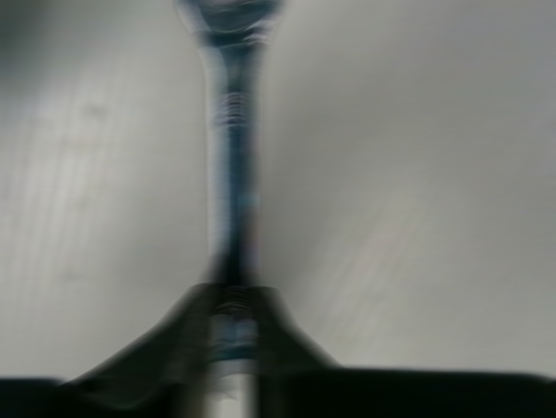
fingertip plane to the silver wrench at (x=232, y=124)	0.8 inches.
